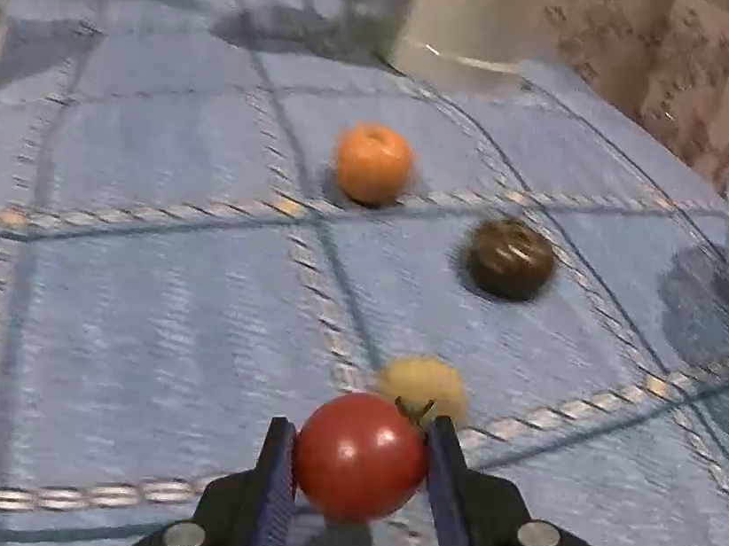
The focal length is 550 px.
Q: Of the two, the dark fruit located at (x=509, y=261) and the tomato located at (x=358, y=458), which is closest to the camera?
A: tomato
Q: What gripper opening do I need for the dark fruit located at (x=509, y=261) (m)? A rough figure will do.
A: 0.04
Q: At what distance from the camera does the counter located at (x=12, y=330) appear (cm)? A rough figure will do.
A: 17
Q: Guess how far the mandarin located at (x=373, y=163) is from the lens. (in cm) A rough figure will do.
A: 25
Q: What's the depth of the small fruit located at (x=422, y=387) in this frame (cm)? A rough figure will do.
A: 16
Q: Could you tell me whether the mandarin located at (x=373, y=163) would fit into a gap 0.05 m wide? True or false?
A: True.
